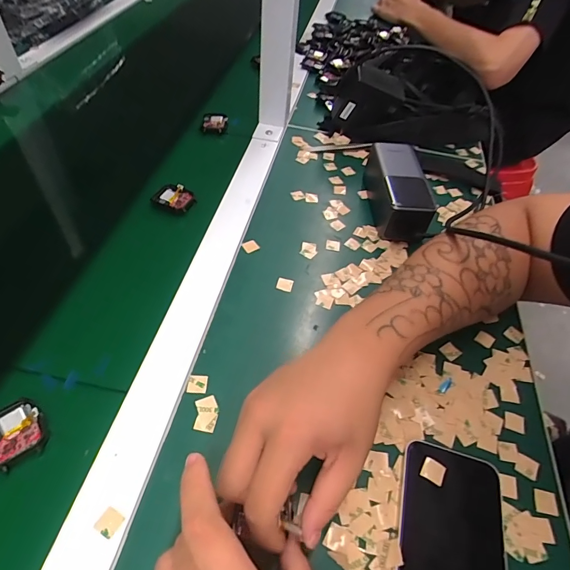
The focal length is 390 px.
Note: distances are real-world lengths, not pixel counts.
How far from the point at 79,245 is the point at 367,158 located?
0.712m

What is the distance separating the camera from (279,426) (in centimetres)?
22.9

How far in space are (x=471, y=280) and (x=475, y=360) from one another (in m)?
0.086

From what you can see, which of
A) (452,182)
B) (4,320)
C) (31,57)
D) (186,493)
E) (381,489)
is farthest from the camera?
(4,320)

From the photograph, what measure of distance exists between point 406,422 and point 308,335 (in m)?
0.111

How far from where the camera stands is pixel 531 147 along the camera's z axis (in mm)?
1088

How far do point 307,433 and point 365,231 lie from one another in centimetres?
29.2

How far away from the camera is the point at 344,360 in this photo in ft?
0.864

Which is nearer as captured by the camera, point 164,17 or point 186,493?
point 186,493

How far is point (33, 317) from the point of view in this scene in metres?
0.938

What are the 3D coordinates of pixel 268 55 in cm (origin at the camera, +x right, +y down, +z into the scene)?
(-2.3, -31.9, 54.9)

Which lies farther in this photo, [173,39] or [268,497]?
[173,39]

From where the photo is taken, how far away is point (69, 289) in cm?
97.1

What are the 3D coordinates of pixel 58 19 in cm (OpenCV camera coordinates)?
(-46.4, -54.3, 80.7)

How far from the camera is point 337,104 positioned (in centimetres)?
57.7

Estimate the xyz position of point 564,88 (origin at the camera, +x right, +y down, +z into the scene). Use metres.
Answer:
(0.673, -0.473, 0.952)

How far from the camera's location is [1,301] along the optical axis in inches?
35.21

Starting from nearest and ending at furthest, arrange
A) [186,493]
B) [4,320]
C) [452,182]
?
[186,493]
[452,182]
[4,320]

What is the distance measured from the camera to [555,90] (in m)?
0.940

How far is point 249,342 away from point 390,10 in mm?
984

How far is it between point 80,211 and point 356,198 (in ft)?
2.176

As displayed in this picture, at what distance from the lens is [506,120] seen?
3.109 ft

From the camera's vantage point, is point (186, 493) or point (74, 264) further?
point (74, 264)
